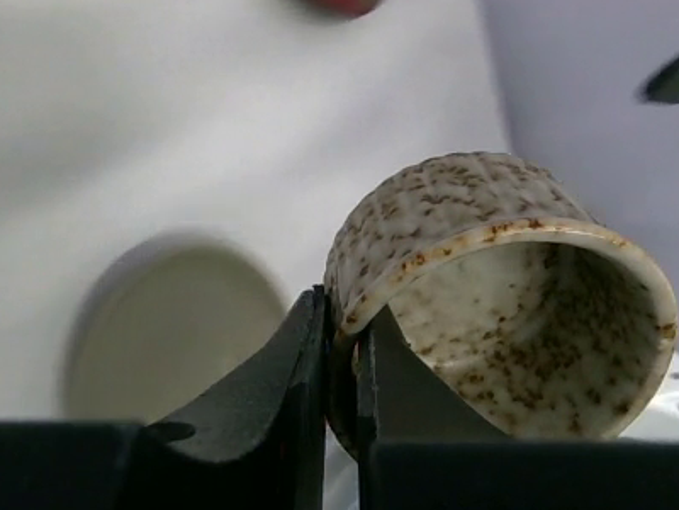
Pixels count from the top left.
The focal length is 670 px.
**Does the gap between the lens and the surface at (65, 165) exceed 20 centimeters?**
yes

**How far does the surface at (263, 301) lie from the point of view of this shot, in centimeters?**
38.9 centimeters

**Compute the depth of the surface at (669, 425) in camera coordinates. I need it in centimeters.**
43.0 centimeters

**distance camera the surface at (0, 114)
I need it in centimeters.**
28.3 centimeters

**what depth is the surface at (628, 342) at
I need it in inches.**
5.7 inches

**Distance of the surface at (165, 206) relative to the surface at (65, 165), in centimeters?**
5.7 centimeters

